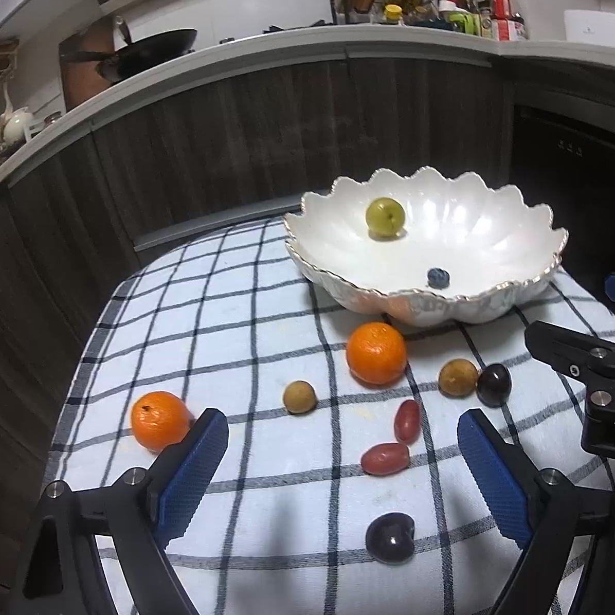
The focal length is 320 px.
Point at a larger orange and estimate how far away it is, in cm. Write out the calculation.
Position in the image: (376, 353)
Endpoints: (373, 322), (379, 387)
Size in the image = √((379 - 373)² + (387 - 322)²) = 65 px
Actual size ≈ 4.6 cm
Depth = focal length · actual size / size in the image = 320 · 4.6 / 65 = 22.6 cm
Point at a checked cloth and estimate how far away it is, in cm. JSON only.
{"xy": [264, 295], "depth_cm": 32.6}
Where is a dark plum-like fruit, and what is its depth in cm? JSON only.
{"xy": [390, 537], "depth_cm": 12.9}
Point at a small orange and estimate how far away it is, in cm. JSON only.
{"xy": [160, 421], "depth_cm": 18.3}
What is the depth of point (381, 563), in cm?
13.4
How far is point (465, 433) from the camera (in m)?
0.104
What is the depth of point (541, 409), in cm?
18.8
